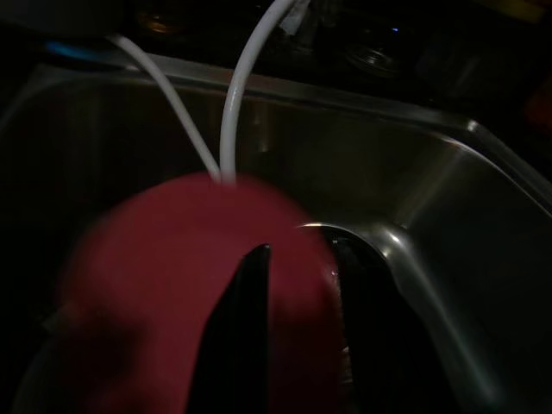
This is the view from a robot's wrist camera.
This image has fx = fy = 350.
The spot at (426, 204) sits 0.425 meters from the camera.
The range from the camera to the spot at (539, 236) is 0.340 meters.
The direct distance between the spot at (539, 236) and the spot at (426, 204) works out to 0.118 meters.
